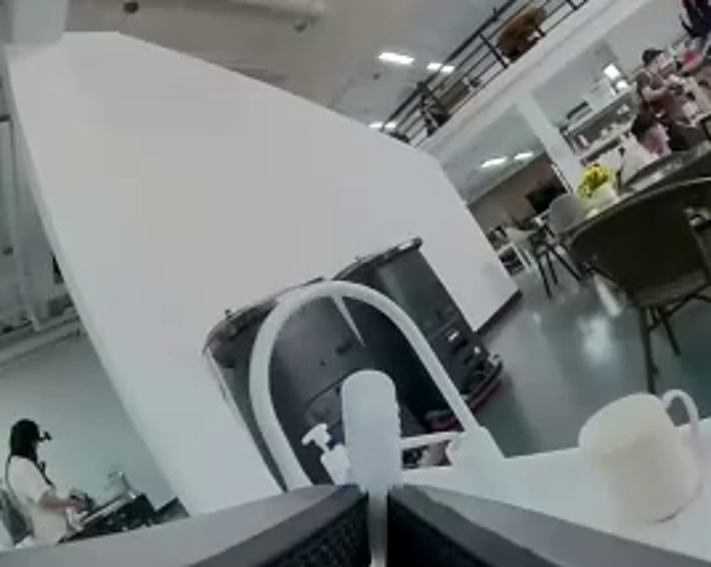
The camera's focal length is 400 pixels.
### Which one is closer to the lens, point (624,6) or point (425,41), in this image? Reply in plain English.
Should be point (624,6).

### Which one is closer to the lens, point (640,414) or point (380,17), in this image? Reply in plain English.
Should be point (640,414).

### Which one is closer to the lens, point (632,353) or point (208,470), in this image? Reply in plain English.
Should be point (208,470).

